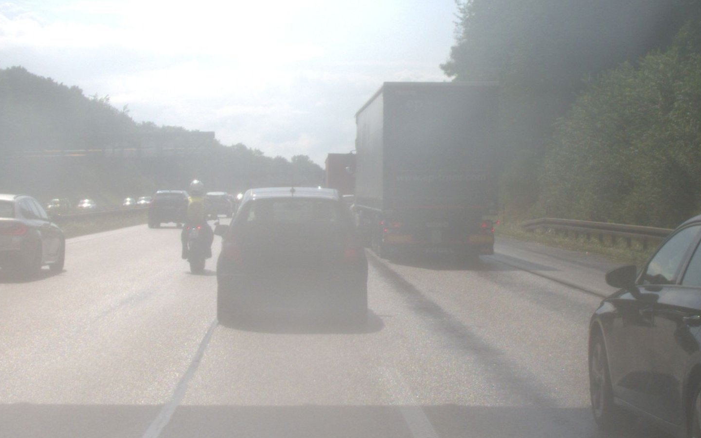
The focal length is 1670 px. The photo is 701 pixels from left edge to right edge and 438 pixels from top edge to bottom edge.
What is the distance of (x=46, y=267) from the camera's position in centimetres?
2869

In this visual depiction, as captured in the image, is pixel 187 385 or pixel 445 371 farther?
pixel 445 371

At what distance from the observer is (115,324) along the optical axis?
1888 centimetres

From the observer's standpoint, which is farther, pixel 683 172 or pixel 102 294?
pixel 683 172

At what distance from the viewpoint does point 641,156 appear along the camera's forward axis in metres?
56.5

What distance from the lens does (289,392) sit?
12.8 metres

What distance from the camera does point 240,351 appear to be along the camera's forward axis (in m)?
16.0

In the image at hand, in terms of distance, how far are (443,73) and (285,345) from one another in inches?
820

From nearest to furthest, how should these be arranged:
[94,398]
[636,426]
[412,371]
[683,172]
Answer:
1. [636,426]
2. [94,398]
3. [412,371]
4. [683,172]

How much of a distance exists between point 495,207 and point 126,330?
64.6 ft

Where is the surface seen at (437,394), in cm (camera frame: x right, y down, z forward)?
(67, 133, 1279)

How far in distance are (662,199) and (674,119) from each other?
449cm

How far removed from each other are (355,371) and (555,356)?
7.75ft

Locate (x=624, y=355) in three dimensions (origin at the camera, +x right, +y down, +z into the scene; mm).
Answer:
(1718, 853, 10571)

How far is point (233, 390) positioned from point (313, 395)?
62 centimetres

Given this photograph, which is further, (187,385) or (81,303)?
(81,303)

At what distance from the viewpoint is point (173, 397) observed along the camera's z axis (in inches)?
487

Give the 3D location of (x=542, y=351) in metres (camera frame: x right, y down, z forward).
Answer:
(1.85, 1.26, 16.19)

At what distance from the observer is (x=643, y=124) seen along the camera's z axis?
5969 cm

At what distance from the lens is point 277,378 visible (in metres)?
13.9

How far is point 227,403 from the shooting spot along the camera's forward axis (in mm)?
12274

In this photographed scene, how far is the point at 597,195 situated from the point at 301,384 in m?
52.4

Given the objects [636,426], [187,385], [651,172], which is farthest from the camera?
[651,172]
